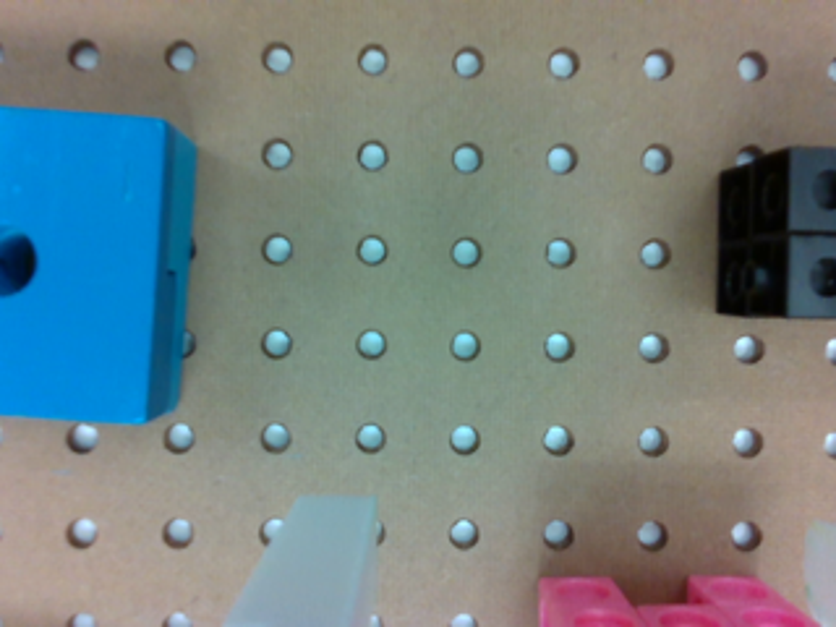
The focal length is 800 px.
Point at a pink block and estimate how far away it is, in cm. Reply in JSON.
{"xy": [573, 602], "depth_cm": 19.9}
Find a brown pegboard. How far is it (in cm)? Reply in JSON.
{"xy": [327, 108], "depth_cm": 21.4}
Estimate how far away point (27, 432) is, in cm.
21.3
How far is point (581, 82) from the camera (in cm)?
21.6
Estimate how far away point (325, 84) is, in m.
0.214
